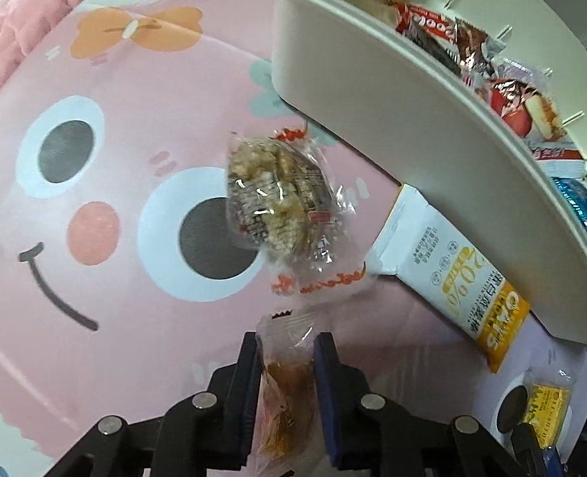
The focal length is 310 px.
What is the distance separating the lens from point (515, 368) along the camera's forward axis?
6.77 inches

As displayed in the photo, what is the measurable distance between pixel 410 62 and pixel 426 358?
0.15m

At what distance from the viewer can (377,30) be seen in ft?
0.28

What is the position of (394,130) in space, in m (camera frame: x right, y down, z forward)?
(0.046, -0.049, 0.131)

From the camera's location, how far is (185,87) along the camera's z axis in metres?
0.16

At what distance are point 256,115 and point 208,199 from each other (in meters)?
0.06

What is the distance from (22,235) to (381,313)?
0.689 ft

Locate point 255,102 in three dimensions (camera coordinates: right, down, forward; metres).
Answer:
(-0.021, -0.078, 0.166)

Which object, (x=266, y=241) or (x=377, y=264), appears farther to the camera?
(x=377, y=264)

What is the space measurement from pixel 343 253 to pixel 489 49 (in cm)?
22.2

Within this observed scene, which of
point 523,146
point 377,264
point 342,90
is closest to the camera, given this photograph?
point 523,146

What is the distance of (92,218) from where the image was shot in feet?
0.46

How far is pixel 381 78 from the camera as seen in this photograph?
10.6 cm

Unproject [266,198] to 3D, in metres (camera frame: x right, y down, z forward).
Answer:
(-0.011, -0.016, 0.127)

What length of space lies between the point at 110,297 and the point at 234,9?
205 mm

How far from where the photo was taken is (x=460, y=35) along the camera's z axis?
188mm

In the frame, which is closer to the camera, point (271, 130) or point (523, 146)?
point (523, 146)

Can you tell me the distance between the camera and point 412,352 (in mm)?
159

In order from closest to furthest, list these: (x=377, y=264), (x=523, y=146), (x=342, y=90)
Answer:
(x=523, y=146), (x=342, y=90), (x=377, y=264)

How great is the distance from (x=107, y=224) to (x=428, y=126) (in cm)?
15.8

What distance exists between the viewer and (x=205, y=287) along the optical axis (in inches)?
5.72

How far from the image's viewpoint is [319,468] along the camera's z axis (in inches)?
5.46
